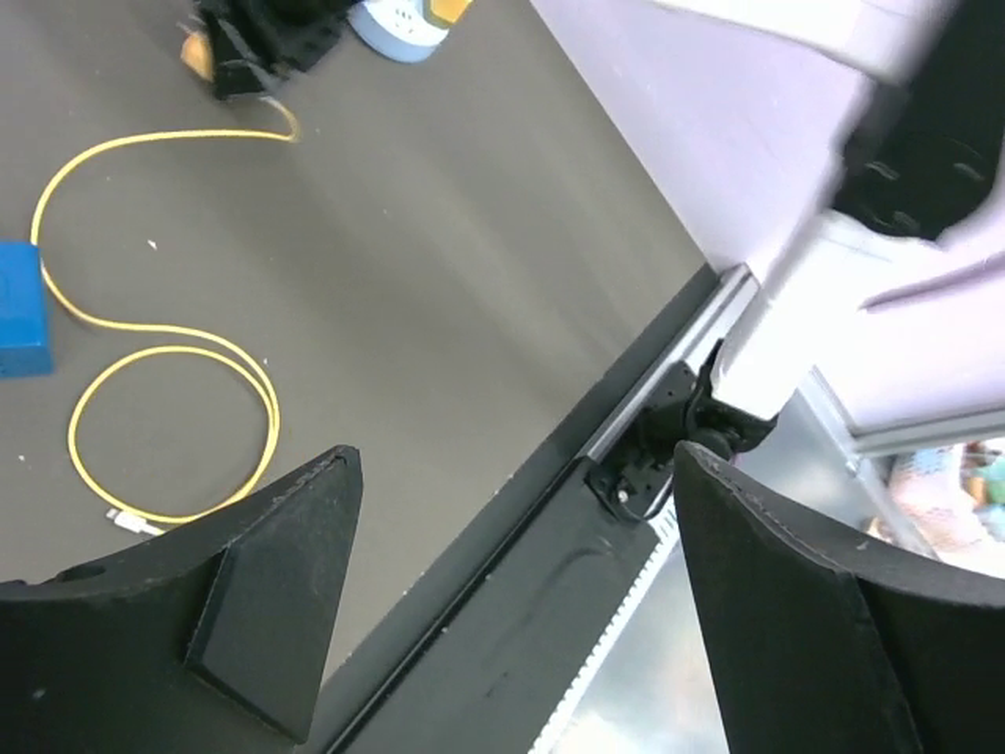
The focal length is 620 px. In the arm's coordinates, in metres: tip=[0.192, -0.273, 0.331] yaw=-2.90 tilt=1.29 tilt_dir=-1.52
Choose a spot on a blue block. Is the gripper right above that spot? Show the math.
Blue block: at (18, 307)
Where the gripper would land: (255, 550)
Error right in the image ≈ -0.146 m
Error up in the image ≈ 0.110 m
Image right, in the arm's axes = (cos(yaw), sin(yaw)) = (cos(-2.90), sin(-2.90)) = (-0.971, -0.239)
Image up, in the arm's axes = (-sin(yaw), cos(yaw)) = (0.239, -0.971)
Move = error right · image right + error up · image up = -0.146 · (-0.971, -0.239) + 0.110 · (0.239, -0.971) = (0.168, -0.072) m
New position = tip + move = (0.192, -0.273) + (0.168, -0.072) = (0.360, -0.345) m
Length of the move = √(0.168² + (-0.072)²) = 0.183 m
Lined up (within 0.02 m)? 0.183 ≥ 0.02, so no
